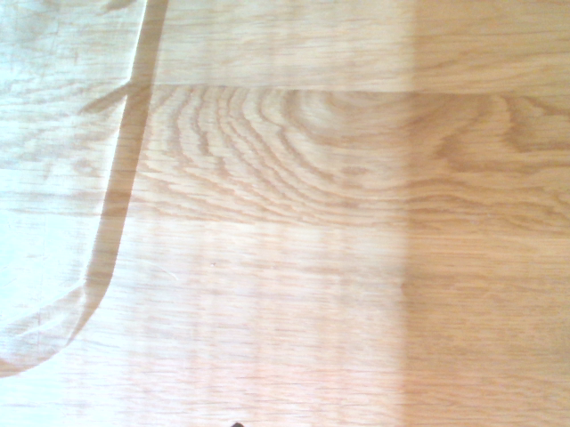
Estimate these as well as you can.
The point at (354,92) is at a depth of 23 centimeters.
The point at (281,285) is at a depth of 23 centimeters.
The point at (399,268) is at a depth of 22 centimeters.
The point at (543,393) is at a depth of 21 centimeters.
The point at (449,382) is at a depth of 22 centimeters.
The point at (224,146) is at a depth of 23 centimeters.
